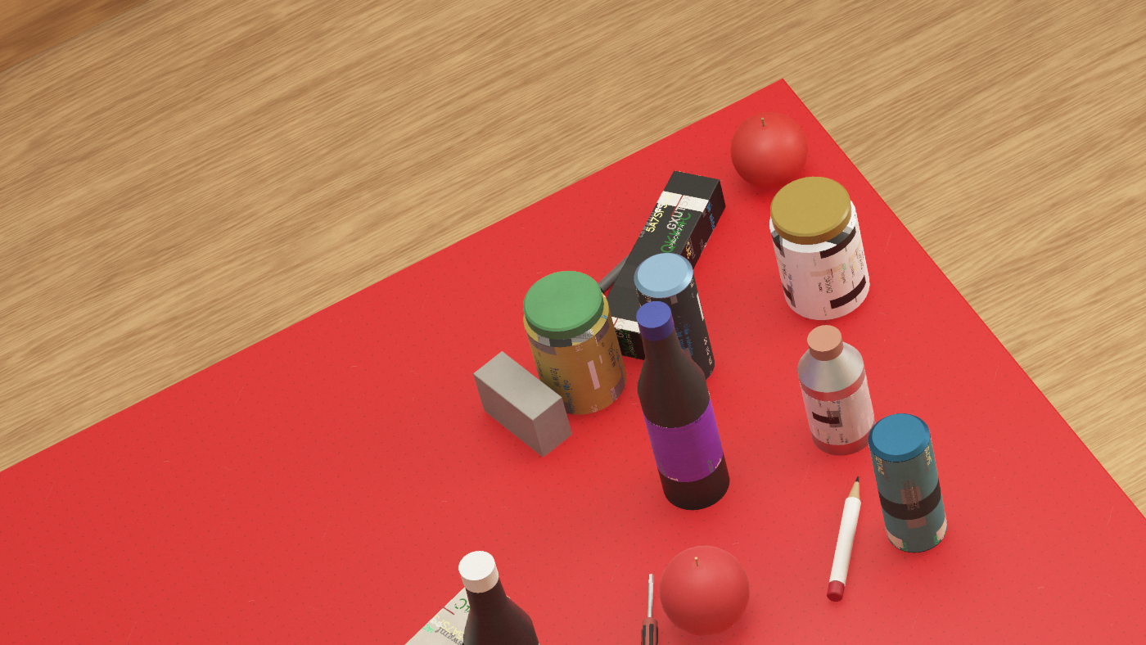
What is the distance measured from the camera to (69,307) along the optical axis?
197.66 inches

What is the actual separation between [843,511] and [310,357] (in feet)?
1.82

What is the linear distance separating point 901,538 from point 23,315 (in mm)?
1547

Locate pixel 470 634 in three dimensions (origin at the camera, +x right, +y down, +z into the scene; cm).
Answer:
(-8.5, 25.8, 363.6)

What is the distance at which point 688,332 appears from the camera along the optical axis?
12.854 ft

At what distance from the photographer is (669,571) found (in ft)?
12.34

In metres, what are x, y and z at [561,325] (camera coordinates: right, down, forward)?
(-0.011, 0.003, 3.891)

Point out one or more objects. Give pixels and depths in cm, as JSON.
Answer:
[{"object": "block", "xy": [522, 403], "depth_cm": 392.7}, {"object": "bottle", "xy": [679, 415], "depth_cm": 378.5}]

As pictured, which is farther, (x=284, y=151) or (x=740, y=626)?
(x=284, y=151)

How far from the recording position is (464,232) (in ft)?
16.36

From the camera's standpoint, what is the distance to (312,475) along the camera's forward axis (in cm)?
398.8

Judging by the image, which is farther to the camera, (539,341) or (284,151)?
(284,151)

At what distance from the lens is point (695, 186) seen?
4.08m

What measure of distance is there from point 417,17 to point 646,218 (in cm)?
116.7

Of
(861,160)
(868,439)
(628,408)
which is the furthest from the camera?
(861,160)

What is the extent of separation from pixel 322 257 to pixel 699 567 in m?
1.34

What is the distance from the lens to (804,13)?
5.12 meters

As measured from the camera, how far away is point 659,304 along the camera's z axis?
12.260ft
